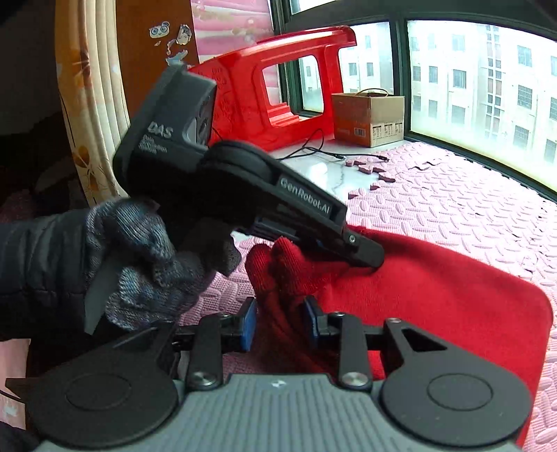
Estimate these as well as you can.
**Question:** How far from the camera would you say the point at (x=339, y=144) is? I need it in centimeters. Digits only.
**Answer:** 66.1

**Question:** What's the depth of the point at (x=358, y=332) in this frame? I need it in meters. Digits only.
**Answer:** 0.081

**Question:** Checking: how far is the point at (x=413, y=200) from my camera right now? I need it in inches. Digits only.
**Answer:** 14.3

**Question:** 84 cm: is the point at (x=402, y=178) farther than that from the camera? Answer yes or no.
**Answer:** No.

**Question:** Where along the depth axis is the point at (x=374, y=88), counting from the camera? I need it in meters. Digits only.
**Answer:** 0.722

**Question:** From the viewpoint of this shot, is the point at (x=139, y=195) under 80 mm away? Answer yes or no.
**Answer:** No.

